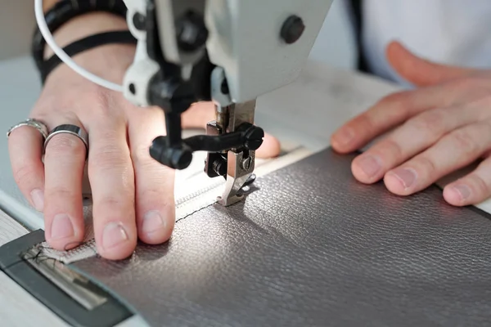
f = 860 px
the metal bolt at column 191, row 32 grasp width ... 1.7 cm
depth at the black lever at column 204, row 144 ... 39.6 cm
d(the black lever at column 204, row 144, the metal bolt at column 191, row 32) ... 5.9 cm
the black lever at column 204, row 144 length estimate ... 5.3 cm
longest side of the decorative ring at column 69, row 131 ... 2.1 cm
